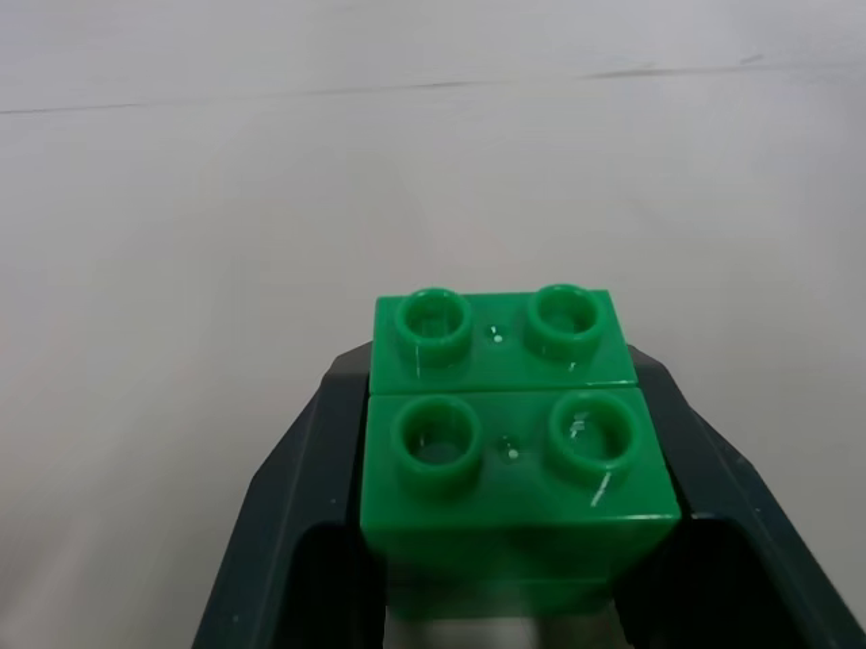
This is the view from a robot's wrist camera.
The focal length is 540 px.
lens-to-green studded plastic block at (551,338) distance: 68 millimeters
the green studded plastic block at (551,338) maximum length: 34 millimeters
